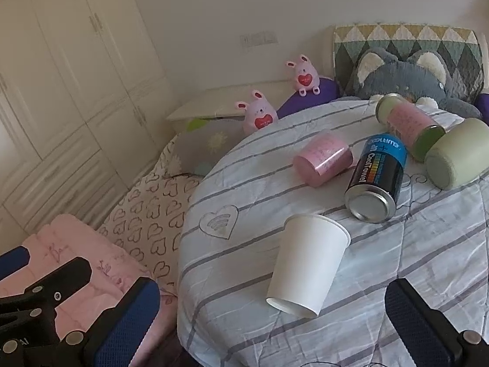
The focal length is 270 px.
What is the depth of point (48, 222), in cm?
131.8
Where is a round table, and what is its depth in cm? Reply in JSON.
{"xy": [450, 254], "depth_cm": 24.8}
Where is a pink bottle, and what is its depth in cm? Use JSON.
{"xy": [409, 125], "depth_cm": 35.6}
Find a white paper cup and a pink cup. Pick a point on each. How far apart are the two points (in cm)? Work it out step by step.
White paper cup: pixel (308, 262), depth ≈ 24.1 cm
Pink cup: pixel (321, 160), depth ≈ 36.4 cm
Offset in the image plane ≈ 11.8 cm
Depth offset = 36.4 - 24.1 = 12.3 cm
Straight-line distance = √(offset in the image plane² + depth offset²) = √(11.8² + 12.3²) = 17.0 cm
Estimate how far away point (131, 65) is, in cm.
164.5
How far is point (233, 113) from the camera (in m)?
1.382
